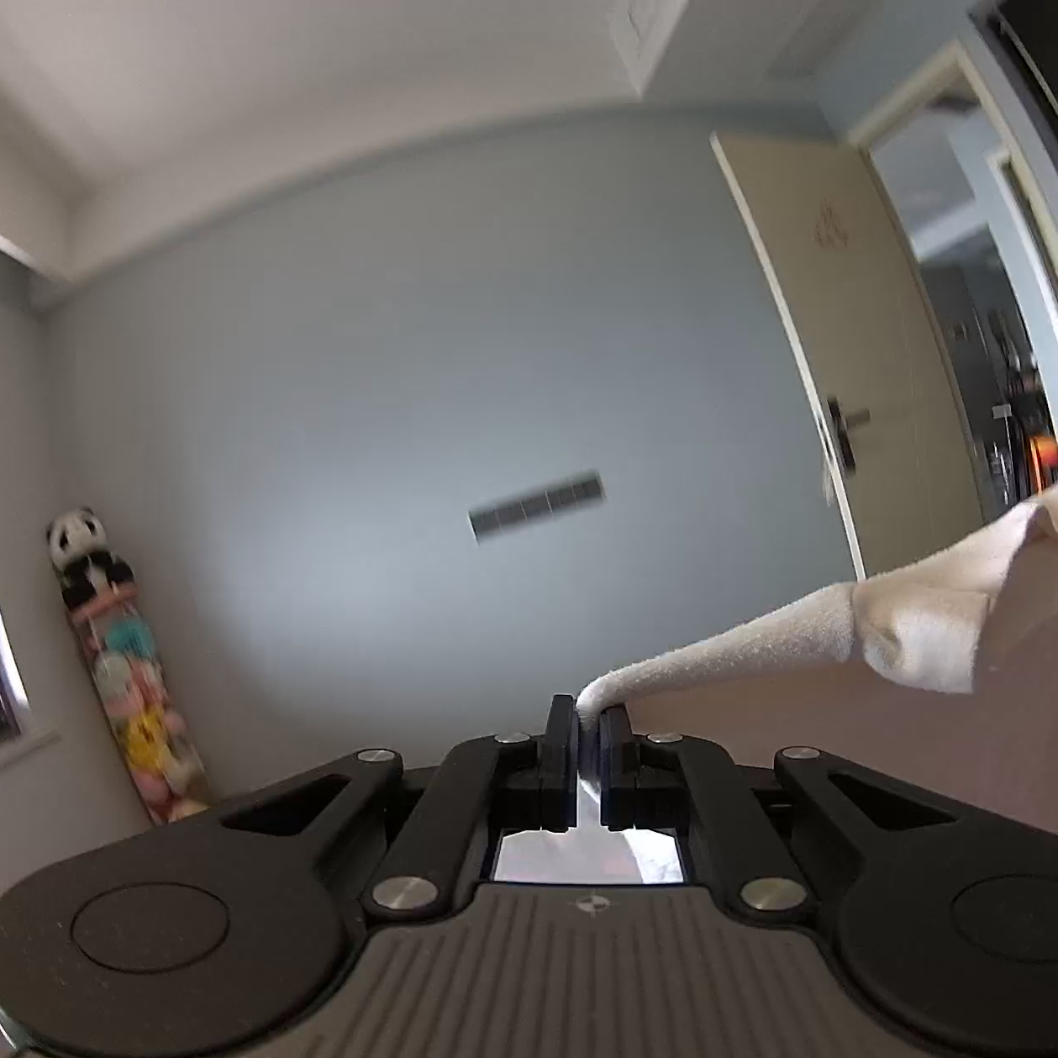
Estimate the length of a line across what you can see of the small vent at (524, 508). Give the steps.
Actual size: about 45.0 cm
Edges: (472, 527), (603, 482)
Size in the image = sqrt((603 - 472)^2 + (527 - 482)^2) = 139 px
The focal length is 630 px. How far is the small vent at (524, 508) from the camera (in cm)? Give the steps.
Distance = focal length * actual size / size in the image = 630 * 45.0 / 139 = 204.0 cm
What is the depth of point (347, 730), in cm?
192.3
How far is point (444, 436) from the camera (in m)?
1.952
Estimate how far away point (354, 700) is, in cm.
192.5
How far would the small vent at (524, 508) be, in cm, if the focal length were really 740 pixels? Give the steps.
Distance = focal length * actual size / size in the image = 740 * 45.0 / 139 = 239.6 cm
